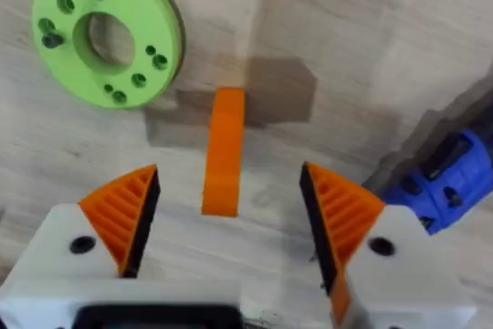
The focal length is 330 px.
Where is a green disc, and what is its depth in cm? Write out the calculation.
Location: (115, 87)
Edges: (40, 54), (181, 54)
Size in pixels = 181 − 40 = 141 px
Physical size ≈ 8.8 cm
Depth = focal length × physical size / size in pixels = 330 × 8.8 / 141 = 20.6 cm
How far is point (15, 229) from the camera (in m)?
0.330
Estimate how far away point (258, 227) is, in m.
0.305
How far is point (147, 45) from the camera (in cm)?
20.0
